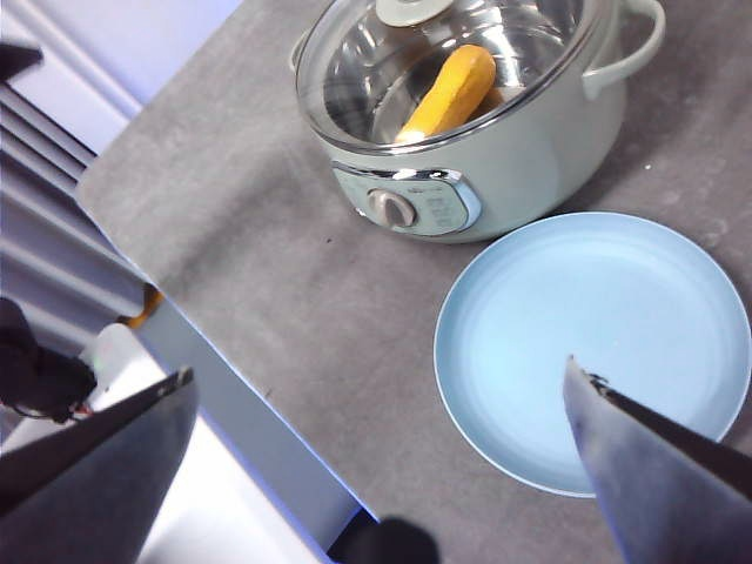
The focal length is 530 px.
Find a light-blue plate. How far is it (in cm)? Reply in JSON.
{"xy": [612, 290], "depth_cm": 38.3}
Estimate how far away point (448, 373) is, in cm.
39.5
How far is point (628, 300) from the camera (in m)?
0.375
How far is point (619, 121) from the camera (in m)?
0.408
